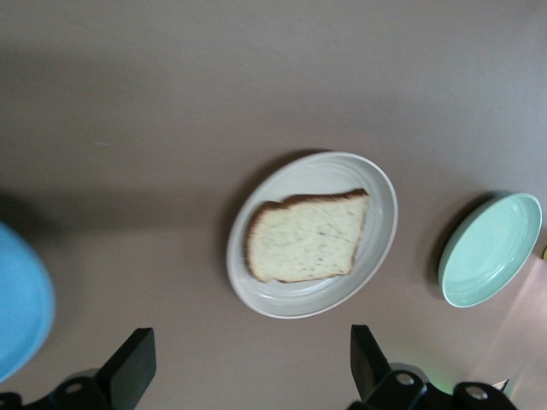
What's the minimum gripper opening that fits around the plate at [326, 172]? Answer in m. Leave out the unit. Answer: 0.197
